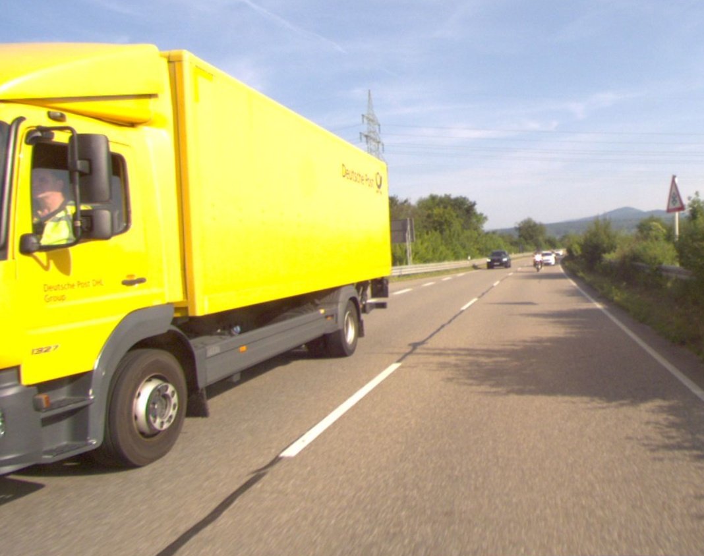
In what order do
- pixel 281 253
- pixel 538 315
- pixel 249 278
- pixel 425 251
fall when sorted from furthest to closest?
pixel 425 251 > pixel 538 315 > pixel 281 253 > pixel 249 278

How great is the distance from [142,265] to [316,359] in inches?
186

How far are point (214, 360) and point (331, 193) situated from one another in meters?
3.70

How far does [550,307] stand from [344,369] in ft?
27.5

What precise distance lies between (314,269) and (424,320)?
733 cm

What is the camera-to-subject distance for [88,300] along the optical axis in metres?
4.78

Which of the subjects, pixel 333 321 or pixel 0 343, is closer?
pixel 0 343

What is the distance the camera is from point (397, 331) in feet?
44.0

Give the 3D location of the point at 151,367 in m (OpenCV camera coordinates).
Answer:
(-1.58, 0.77, 5.95)

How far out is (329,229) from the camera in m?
9.02

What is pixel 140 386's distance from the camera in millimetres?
5285

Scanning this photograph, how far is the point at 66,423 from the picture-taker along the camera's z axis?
184 inches

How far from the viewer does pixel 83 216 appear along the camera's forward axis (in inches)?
177

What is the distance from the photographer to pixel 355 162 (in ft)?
33.6

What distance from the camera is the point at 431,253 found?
57.8 meters

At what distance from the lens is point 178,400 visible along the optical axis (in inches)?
223

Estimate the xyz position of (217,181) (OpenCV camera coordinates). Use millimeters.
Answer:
(-1103, -887, 6054)

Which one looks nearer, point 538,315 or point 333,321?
point 333,321

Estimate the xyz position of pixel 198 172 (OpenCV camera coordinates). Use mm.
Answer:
(-1202, -926, 5797)

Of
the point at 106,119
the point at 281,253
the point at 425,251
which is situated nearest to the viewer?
the point at 106,119

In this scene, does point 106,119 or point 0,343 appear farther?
point 106,119

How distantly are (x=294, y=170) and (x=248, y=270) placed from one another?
179 cm

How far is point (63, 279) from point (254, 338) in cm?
385
